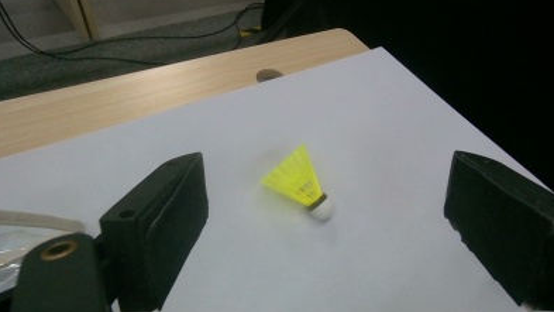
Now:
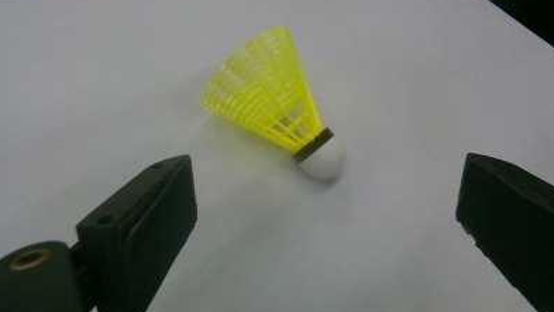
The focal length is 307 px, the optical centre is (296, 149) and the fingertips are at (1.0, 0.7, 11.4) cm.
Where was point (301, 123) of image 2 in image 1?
[311, 191]
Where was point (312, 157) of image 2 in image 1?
[316, 208]
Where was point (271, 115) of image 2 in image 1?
[294, 186]
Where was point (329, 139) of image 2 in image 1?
[325, 199]
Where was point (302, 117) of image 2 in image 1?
[311, 189]
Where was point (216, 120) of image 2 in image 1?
[264, 189]
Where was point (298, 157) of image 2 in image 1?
[308, 208]
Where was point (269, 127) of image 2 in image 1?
[292, 192]
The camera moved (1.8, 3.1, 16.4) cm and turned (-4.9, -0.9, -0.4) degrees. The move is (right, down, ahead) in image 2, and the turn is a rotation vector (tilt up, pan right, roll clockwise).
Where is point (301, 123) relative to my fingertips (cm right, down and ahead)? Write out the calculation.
Same point in image 1: (311, 191)
Lens distortion: small
Without the rotation = (311, 191) rotated by (4.9, 0.9, 0.4) degrees = (316, 165)
Parallax in y = 165 - 123 = 42 px
Pixels from centre = 165 - 149 = 16 px
Depth = (focal length * move down - pixels from centre * move ahead) / parallax = (307 * 3.1 - 16 * 16.4) / 42 = (951.7 - 262.4) / 42 = 689.3 / 42 = 16.4 cm
Right of the camera = (x - centre x) * depth / focal length = (301 - 296) * 16.4 / 307 = 0.3 cm
Down from the camera = (y - centre y) * depth / focal length = (123 - 149) * 16.4 / 307 = -1.4 cm
Offset = (right, down, depth) - fingertips = (0.3, -1.4, 16.4) - (1.0, 0.7, 11.4) = (-0.7, -2.1, 5.0) cm
Between the fingers? no
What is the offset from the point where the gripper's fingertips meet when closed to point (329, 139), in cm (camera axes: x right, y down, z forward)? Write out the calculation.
Same point in image 1: (325, 199)
Lens distortion: small
Without the rotation = (325, 199) rotated by (4.9, 0.9, 0.4) degrees = (329, 173)
Parallax in y = 173 - 139 = 34 px
Pixels from centre = 173 - 149 = 24 px
Depth = (focal length * move down - pixels from centre * move ahead) / parallax = (307 * 3.1 - 24 * 16.4) / 34 = (951.7 - 393.6) / 34 = 558.1 / 34 = 16.4 cm
Right of the camera = (x - centre x) * depth / focal length = (329 - 296) * 16.4 / 307 = 1.8 cm
Down from the camera = (y - centre y) * depth / focal length = (139 - 149) * 16.4 / 307 = -0.5 cm
Offset = (right, down, depth) - fingertips = (1.8, -0.5, 16.4) - (1.0, 0.7, 11.4) = (0.8, -1.2, 5.0) cm
Between the fingers? no
